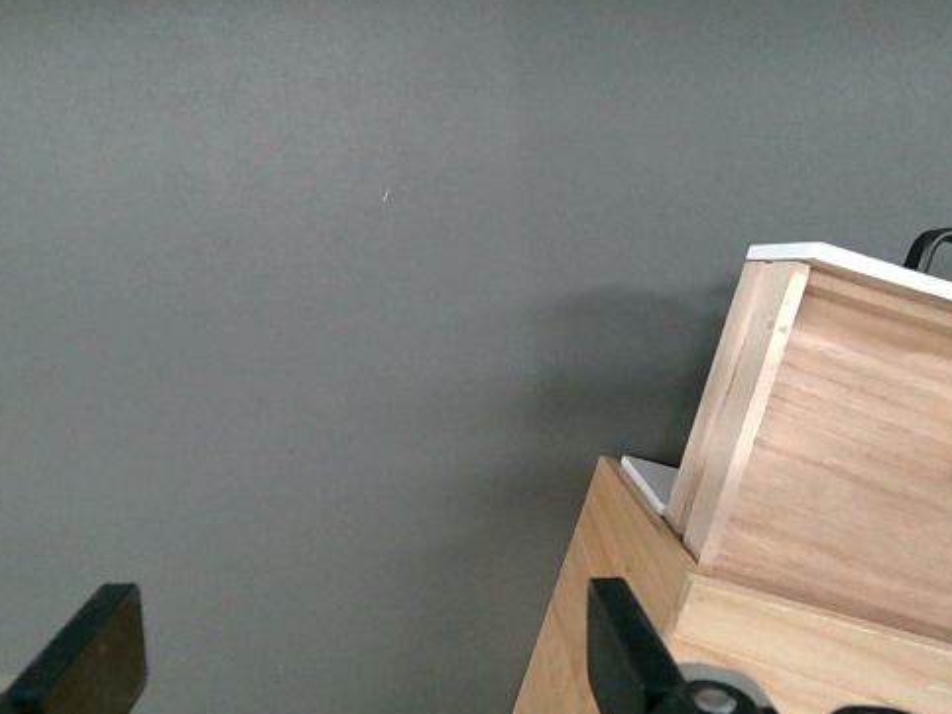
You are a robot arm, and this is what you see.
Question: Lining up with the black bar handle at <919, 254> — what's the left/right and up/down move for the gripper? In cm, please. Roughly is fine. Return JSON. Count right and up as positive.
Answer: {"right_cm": 29, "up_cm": 9}

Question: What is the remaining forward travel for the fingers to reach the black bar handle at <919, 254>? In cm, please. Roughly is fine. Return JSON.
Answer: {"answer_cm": 27}

